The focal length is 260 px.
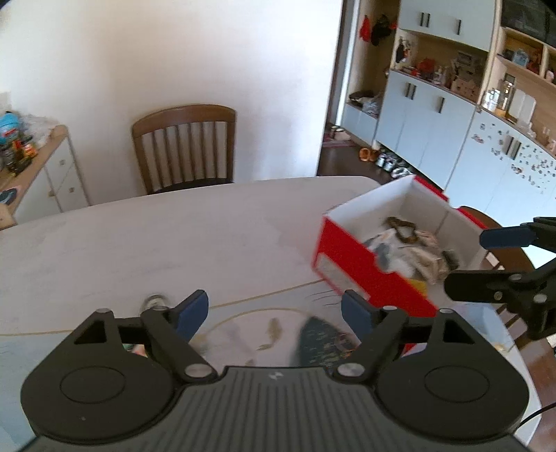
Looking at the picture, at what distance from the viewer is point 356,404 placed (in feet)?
0.152

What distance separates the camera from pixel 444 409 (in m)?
0.038

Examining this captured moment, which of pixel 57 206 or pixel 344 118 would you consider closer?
pixel 57 206

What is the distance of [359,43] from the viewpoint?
2274mm

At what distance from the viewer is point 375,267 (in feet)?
0.991

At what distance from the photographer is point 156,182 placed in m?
1.106

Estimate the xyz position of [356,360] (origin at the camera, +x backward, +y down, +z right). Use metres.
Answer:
(-0.064, 0.036, 0.023)

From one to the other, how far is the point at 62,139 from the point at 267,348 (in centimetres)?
112.3

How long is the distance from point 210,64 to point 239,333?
3.468 feet

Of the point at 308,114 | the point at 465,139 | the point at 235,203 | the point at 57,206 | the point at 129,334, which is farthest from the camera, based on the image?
the point at 465,139

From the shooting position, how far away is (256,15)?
819 millimetres

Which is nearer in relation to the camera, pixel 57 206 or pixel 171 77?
pixel 57 206

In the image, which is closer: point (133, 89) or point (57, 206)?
point (57, 206)

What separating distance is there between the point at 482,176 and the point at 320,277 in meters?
1.881

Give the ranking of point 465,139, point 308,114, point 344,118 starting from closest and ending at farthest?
point 308,114 < point 465,139 < point 344,118

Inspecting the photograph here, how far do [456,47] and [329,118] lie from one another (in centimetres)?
187.9

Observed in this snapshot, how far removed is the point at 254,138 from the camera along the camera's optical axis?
1.244 m

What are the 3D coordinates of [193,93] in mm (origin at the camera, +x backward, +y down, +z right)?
(-977, -603, -351)

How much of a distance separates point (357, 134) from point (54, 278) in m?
3.031

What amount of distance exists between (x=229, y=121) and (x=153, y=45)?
0.487 metres

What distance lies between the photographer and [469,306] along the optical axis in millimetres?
370

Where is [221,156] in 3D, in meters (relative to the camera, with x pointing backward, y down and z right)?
(-1.156, -0.347, -0.248)

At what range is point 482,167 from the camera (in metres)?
1.437
